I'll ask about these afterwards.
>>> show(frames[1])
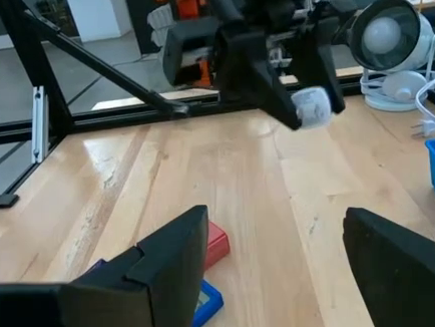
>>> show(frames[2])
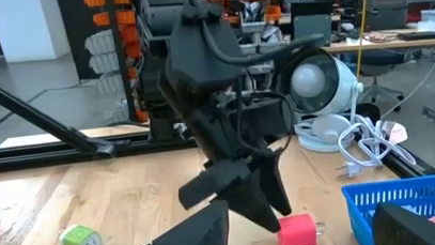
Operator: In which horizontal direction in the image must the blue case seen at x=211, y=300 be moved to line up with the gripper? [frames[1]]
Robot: right
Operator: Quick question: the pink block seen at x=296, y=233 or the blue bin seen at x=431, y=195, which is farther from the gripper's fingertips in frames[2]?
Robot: blue bin
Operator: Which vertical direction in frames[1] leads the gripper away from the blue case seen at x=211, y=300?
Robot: up
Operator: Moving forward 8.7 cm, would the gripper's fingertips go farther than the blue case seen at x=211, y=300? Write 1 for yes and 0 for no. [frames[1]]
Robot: 0
